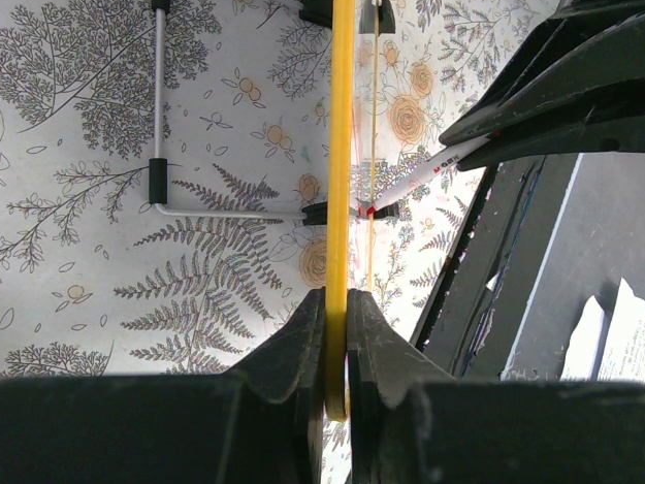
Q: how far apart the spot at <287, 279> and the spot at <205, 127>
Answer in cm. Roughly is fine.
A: 11 centimeters
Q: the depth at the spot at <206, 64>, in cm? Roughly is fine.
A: 28 centimeters
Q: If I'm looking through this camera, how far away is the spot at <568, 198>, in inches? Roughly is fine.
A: 20 inches
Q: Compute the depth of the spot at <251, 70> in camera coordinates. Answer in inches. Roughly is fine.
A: 12 inches
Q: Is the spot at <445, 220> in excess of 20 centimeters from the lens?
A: yes
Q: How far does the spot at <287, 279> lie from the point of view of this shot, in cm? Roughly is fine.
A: 32 centimeters
